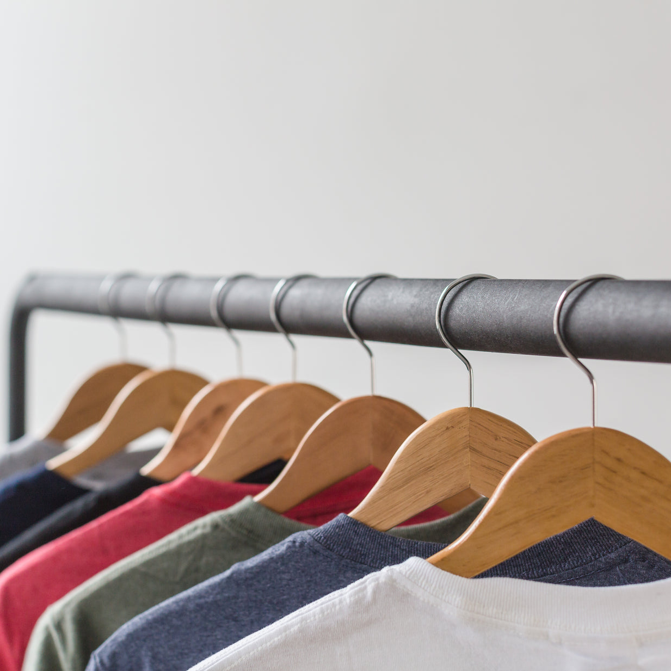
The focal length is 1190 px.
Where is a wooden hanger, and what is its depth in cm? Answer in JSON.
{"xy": [589, 493], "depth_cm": 68.2}
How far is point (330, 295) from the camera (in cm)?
84.4
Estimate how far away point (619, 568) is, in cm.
71.1
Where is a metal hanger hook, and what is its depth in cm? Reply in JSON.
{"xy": [561, 338], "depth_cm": 64.2}
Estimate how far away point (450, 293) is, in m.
0.727
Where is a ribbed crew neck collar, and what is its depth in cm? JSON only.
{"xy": [597, 601], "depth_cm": 68.1}
